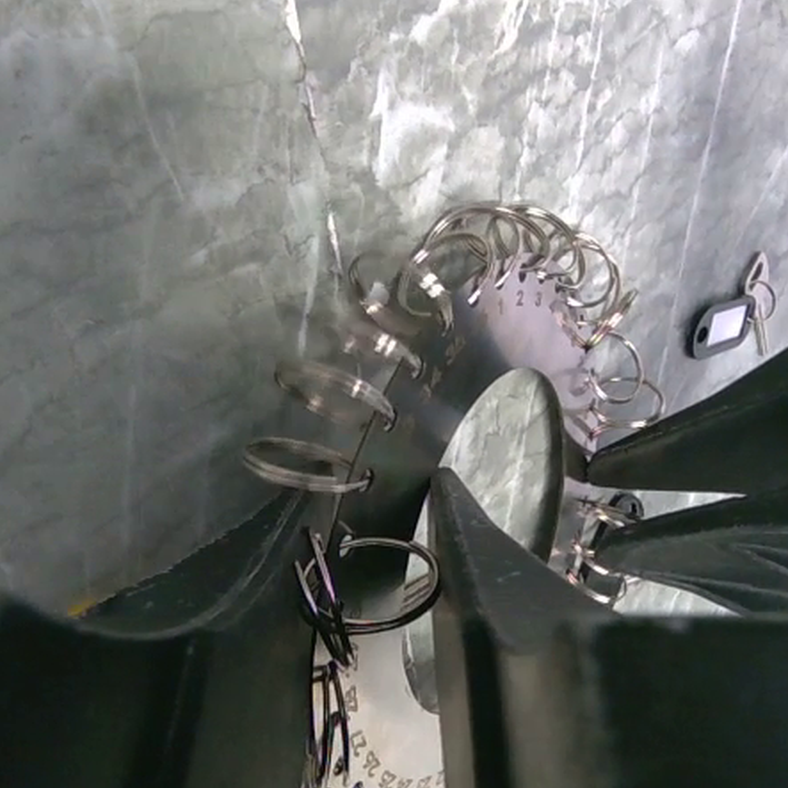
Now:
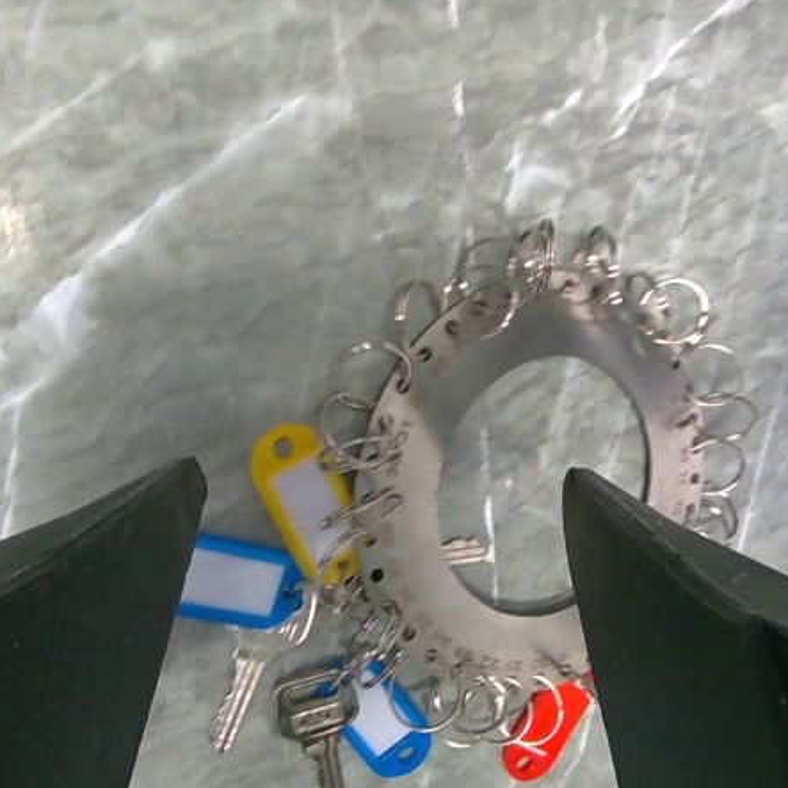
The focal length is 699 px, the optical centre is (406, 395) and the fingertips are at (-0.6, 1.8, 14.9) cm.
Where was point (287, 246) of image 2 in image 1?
[49, 307]
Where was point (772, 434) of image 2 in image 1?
[663, 376]
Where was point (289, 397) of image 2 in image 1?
[102, 532]
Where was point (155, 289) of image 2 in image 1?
out of view
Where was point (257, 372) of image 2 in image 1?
[43, 514]
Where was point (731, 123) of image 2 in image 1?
[627, 14]
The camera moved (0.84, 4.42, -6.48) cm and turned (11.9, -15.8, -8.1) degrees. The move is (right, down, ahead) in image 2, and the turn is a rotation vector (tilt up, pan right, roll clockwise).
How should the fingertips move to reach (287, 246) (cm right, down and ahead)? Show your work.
Same point in image 1: (49, 307)
Lens distortion: small
Without the rotation = (49, 307) rotated by (-11.9, 15.8, 8.1) degrees = (273, 423)
Shift in y = 423 - 246 = 177 px
Pixels from centre = 423 - 395 = 28 px
Depth = (focal length * move down - pixels from centre * move ahead) / shift = (699 * 4.42 - 28 * (-6.48)) / 177 = (3089.58 - (-181.44)) / 177 = 3271.02 / 177 = 18.5 cm
Right of the camera = (x - centre x) * depth / focal length = (287 - 406) * 18.5 / 699 = -3.1 cm
Down from the camera = (y - centre y) * depth / focal length = (246 - 395) * 18.5 / 699 = -3.9 cm
From the fingertips = (right, down, depth) - fingertips = (-3.1, -3.9, 18.5) - (-0.6, 1.8, 14.9) = (-2.5, -5.7, 3.6) cm
Between the fingers? no
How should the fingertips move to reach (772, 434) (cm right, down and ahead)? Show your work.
Same point in image 1: (663, 376)
Lens distortion: small
Without the rotation = (663, 376) rotated by (-11.9, 15.8, 8.1) degrees = (912, 591)
Shift in y = 591 - 434 = 157 px
Pixels from centre = 591 - 395 = 196 px
Depth = (focal length * move down - pixels from centre * move ahead) / shift = (699 * 4.42 - 196 * (-6.48)) / 157 = (3089.58 - (-1270.08)) / 157 = 4359.66 / 157 = 27.8 cm
Right of the camera ~ 14.7 cm
Down from the camera ~ 1.6 cm
From the fingertips = (right, down, depth) - fingertips = (14.7, 1.6, 27.8) - (-0.6, 1.8, 14.9) = (15.3, -0.2, 12.9) cm
Between the fingers? no
